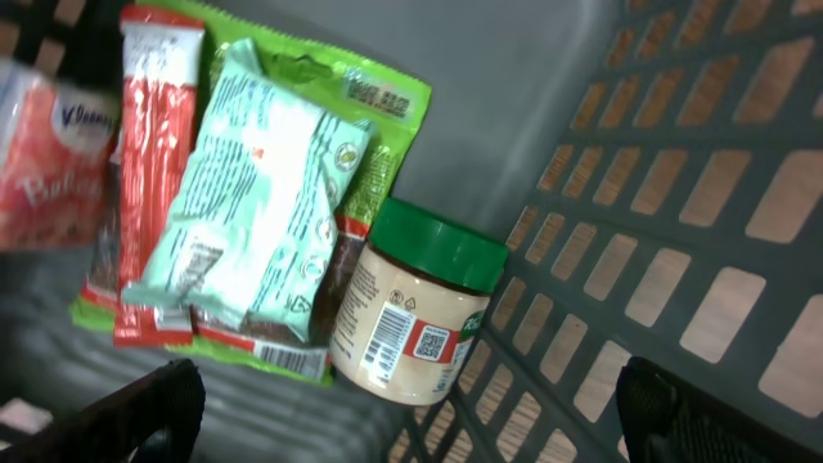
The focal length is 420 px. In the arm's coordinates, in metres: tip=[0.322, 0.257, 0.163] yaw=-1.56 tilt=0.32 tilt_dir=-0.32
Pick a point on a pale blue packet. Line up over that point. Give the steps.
Pale blue packet: at (238, 263)
Going straight down, the gripper lands at: (389, 281)
Gap right in the image ≈ -0.066 m
Gap up in the image ≈ 0.007 m
Image right, in the arm's axes = (cos(yaw), sin(yaw)) = (cos(-1.56), sin(-1.56)) = (0.011, -1.000)
Image up, in the arm's axes = (-sin(yaw), cos(yaw)) = (1.000, 0.011)
Move = gap right * image right + gap up * image up = -0.066 * (0.011, -1.000) + 0.007 * (1.000, 0.011) = (0.006, 0.066) m
New position = tip + move = (0.322, 0.257) + (0.006, 0.066) = (0.328, 0.323) m
Length of the move = sqrt(0.006^2 + 0.066^2) = 0.066 m
Lined up before moving (within 0.02 m)? 0.066 >= 0.02, so no
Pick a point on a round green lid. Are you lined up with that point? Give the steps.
Round green lid: at (427, 242)
Going straight down, the gripper lands at: (389, 281)
Gap right in the image ≈ 0.015 m
Gap up in the image ≈ 0.018 m
Image right, in the arm's axes = (cos(yaw), sin(yaw)) = (cos(-1.56), sin(-1.56)) = (0.011, -1.000)
Image up, in the arm's axes = (-sin(yaw), cos(yaw)) = (1.000, 0.011)
Move = gap right * image right + gap up * image up = 0.015 * (0.011, -1.000) + 0.018 * (1.000, 0.011) = (0.018, -0.015) m
New position = tip + move = (0.322, 0.257) + (0.018, -0.015) = (0.340, 0.242) m
Length of the move = sqrt(0.018^2 + (-0.015)^2) = 0.023 m
Lined up (within 0.02 m)? 0.023 >= 0.02, so no
